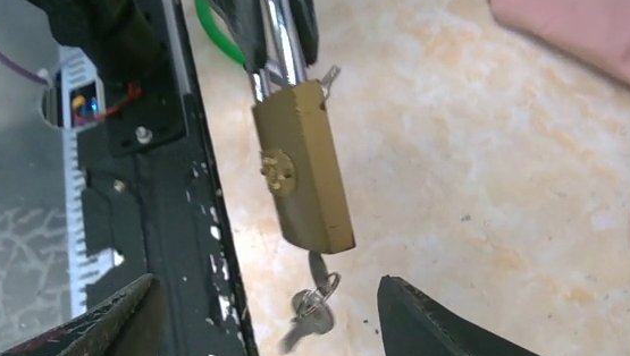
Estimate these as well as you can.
- Point to the padlock, then give the depth in inches.
- (301, 170), 6 inches
- How far does the camera sit from the spot at pixel (569, 307)? Round it.
- 12 inches or so.
